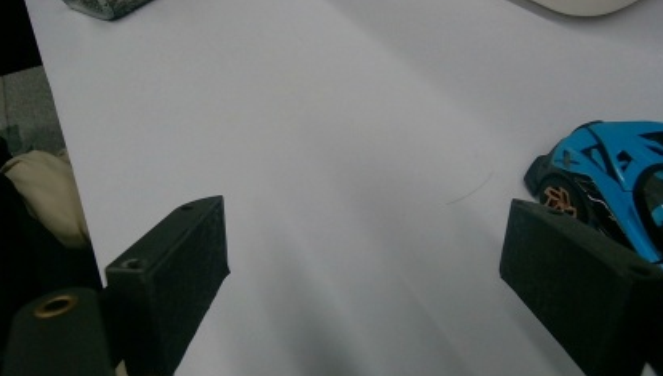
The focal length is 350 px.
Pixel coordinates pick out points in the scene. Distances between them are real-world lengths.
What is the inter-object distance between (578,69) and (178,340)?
221 mm

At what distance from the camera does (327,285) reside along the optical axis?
13.9cm

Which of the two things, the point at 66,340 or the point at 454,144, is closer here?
the point at 66,340

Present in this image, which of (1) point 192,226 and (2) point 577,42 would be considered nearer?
(1) point 192,226

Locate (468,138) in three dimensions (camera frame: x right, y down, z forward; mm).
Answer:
(67, -24, 170)

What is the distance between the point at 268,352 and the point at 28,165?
0.331 metres

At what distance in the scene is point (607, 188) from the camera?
0.124m

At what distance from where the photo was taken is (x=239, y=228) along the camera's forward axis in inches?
6.20

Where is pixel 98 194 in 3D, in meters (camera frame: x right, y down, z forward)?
(-0.120, 0.003, 0.178)

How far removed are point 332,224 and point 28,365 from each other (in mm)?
116

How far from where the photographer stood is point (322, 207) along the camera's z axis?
158 millimetres

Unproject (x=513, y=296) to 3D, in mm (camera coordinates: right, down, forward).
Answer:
(67, 40, 129)

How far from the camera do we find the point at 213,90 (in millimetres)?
210

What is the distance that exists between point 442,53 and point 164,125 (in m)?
0.168

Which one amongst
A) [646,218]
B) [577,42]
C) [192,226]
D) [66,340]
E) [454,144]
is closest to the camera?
[66,340]

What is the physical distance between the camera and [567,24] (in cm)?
20.5

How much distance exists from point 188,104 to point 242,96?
0.033 metres

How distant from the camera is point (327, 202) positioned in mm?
159

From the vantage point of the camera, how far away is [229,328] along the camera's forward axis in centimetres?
13.4

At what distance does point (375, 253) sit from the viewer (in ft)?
0.472

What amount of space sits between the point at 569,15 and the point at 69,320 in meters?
0.272

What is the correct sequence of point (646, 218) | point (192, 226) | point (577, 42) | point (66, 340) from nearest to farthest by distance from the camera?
point (66, 340) → point (192, 226) → point (646, 218) → point (577, 42)

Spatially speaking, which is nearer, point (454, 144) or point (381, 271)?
point (381, 271)
